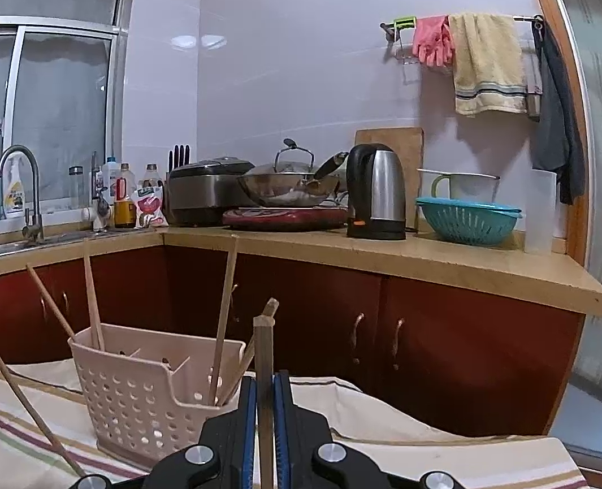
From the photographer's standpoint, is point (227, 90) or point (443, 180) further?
point (227, 90)

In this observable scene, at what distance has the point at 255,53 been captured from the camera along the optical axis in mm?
1505

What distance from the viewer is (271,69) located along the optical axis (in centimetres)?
146.2

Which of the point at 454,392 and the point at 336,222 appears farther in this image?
the point at 336,222

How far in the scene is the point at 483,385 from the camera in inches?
20.50

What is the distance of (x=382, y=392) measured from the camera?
64.0 centimetres

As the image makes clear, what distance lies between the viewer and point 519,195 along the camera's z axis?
0.930 metres

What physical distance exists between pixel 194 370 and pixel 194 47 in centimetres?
197.2

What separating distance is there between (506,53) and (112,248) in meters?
1.329

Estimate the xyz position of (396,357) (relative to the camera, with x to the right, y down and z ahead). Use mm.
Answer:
(187, 209, 622)

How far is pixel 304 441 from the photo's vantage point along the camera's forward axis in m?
0.076

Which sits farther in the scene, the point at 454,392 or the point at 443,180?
the point at 443,180

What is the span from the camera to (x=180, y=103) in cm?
170.7

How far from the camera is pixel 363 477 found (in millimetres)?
60

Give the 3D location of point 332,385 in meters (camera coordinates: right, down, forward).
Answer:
(0.054, 0.225, 0.524)

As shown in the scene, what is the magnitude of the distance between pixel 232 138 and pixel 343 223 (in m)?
0.849

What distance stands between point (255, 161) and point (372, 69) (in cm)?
68.0

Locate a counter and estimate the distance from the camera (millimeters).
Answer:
[431,259], 575 millimeters

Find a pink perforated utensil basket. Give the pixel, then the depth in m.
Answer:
(137, 394), 0.278 m
